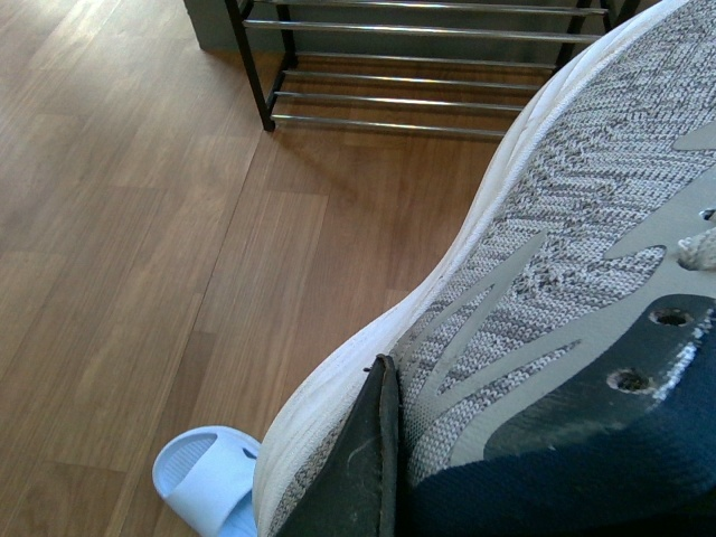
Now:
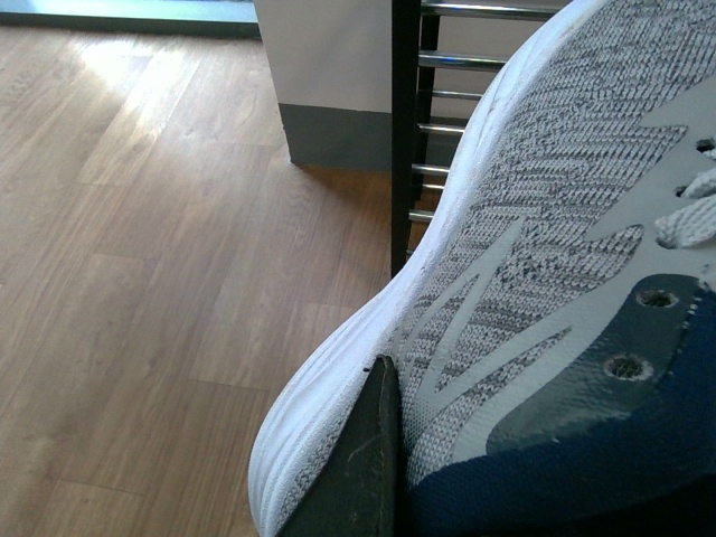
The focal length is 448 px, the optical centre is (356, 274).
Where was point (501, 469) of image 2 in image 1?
on the gripper
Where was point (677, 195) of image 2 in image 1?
moved
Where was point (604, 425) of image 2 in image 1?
on the gripper
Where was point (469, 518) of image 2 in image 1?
on the gripper
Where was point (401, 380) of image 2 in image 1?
on the gripper
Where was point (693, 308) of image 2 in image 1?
on the gripper
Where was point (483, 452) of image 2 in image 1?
on the gripper
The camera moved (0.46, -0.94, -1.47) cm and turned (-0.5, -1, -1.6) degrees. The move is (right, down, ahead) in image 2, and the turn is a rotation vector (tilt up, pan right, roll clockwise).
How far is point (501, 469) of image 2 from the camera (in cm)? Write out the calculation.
Match in image 1: it moves with the camera, so can't triangulate
Depth ≈ 6.2 cm
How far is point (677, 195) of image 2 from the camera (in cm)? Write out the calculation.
Match in image 1: it moved, so can't triangulate
Depth ≈ 8.0 cm
